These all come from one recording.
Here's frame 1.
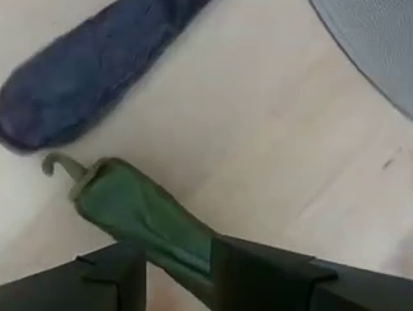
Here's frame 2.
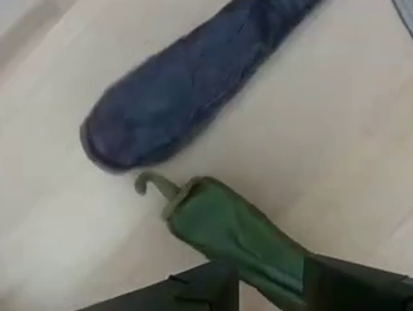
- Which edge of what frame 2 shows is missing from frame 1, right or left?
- Left
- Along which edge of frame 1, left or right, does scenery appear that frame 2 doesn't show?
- Right
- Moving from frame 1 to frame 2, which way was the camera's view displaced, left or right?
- Left
